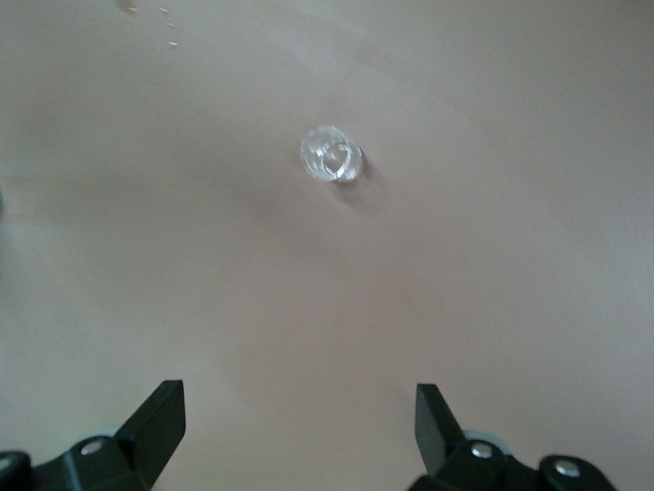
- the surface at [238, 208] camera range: 46.1 cm.
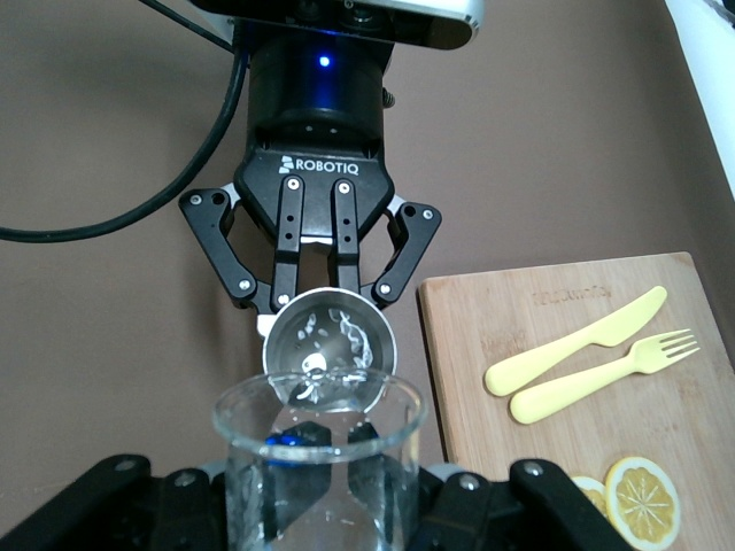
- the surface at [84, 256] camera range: 31.8 cm.
